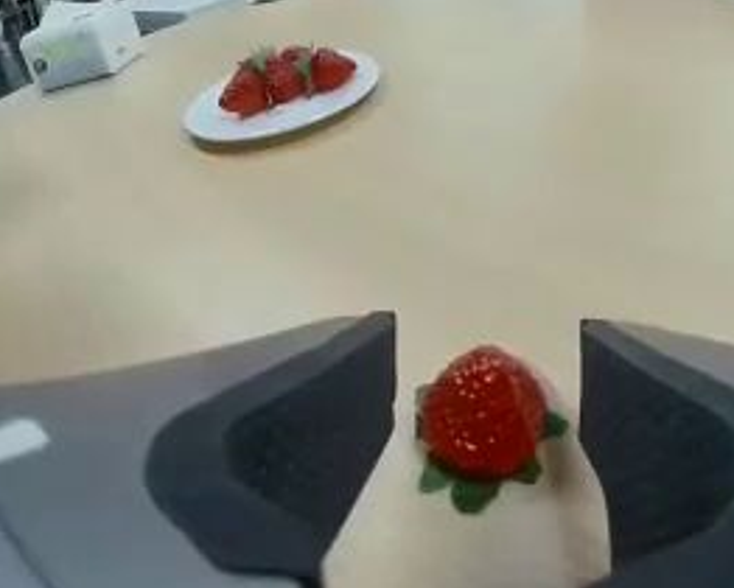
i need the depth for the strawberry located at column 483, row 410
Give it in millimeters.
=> Around 106 millimeters
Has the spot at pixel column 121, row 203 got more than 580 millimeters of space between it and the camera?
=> No
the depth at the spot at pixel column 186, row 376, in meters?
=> Around 0.087 meters
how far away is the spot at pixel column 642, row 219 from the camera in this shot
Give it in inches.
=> Around 6.0 inches
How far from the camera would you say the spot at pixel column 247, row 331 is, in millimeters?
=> Around 172 millimeters
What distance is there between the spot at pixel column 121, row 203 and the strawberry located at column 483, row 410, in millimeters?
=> Around 248 millimeters
